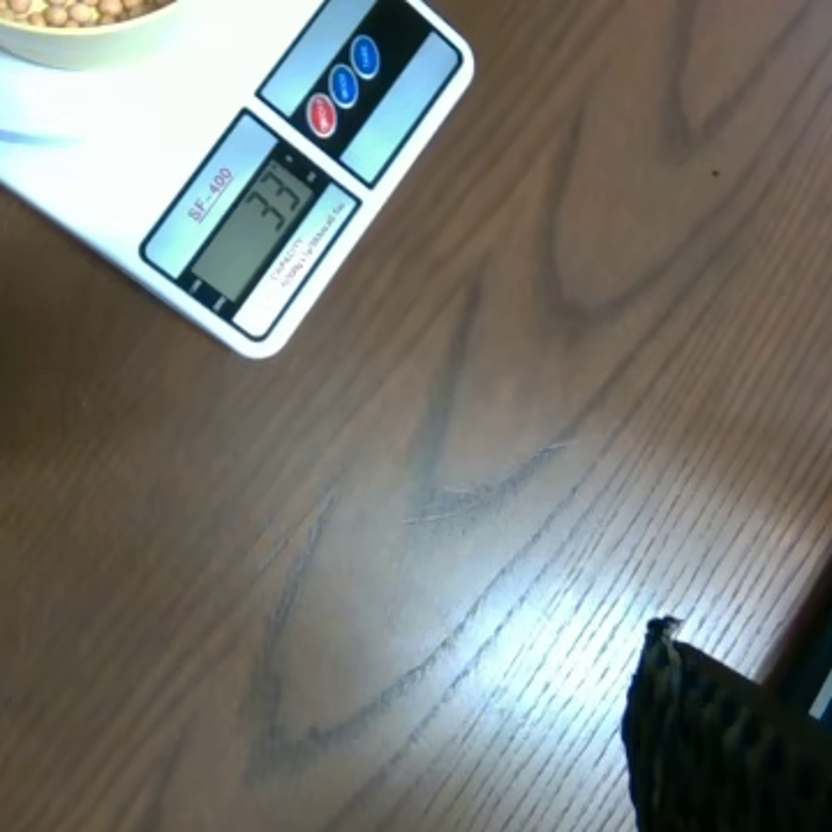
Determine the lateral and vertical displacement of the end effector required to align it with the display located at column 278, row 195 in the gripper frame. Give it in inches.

Aligning the claw with the display located at column 278, row 195 in gripper coordinates takes 0.5 in to the left and 0.9 in up.

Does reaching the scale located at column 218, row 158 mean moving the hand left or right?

Aligning the TCP with the scale located at column 218, row 158 requires a shift to the left.

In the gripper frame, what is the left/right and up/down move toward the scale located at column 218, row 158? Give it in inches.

The in-plane displacement from the gripper axis to the scale located at column 218, row 158 amounts to 1.3 in to the left and 1.4 in up.

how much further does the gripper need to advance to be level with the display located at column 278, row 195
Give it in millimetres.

The forward offset of the display located at column 278, row 195 from the gripper's fingertips along the gripper's axis is 214 mm.

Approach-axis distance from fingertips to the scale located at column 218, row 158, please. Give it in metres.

Counting only the direction the gripper points, the scale located at column 218, row 158 is ahead of the jaw tips by 0.214 m.

